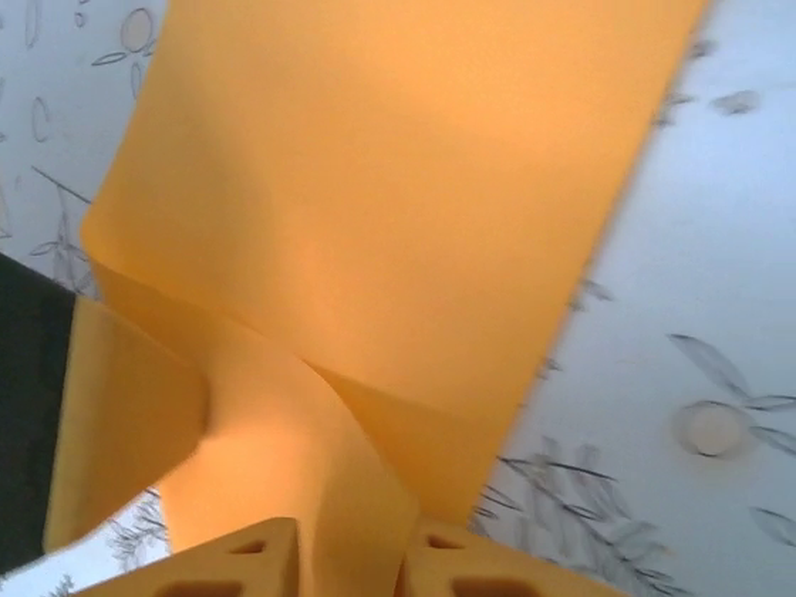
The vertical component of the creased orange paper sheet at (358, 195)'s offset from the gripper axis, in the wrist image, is 0.05 m up.
